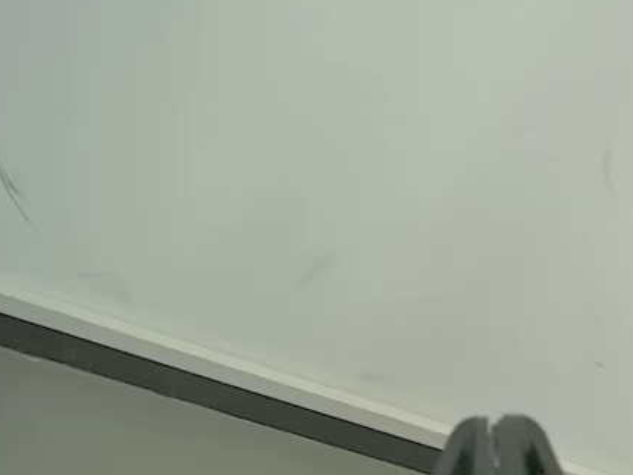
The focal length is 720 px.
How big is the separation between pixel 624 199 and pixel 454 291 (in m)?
0.168

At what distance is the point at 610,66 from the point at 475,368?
0.967ft

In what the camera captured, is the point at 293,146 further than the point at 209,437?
No

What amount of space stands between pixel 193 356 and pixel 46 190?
0.625 feet

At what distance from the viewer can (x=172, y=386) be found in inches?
29.93

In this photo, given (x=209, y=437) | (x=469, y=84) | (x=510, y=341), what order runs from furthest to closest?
(x=209, y=437), (x=510, y=341), (x=469, y=84)

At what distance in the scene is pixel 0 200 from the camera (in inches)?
28.12

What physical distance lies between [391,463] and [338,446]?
0.060 meters

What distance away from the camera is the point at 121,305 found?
0.734 m

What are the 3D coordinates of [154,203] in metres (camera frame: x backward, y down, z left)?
(-0.677, -0.026, 0.134)

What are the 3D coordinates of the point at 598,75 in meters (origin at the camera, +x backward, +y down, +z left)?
(-0.535, -0.123, -0.209)

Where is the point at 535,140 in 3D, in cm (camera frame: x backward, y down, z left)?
(-56.6, -7.8, -17.1)

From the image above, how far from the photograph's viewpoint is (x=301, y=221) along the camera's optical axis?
0.649 meters

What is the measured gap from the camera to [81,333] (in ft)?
2.438

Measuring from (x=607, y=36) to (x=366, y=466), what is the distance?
1.546ft

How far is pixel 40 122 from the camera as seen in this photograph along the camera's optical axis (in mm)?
670

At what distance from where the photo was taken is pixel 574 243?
1.941 feet

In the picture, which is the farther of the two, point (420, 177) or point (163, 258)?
point (163, 258)

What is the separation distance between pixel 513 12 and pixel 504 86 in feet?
0.168

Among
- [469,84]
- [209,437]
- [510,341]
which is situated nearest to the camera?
[469,84]

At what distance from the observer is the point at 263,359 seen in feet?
2.374

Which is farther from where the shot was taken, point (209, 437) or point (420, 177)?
point (209, 437)

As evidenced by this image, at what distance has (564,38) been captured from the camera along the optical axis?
531 millimetres
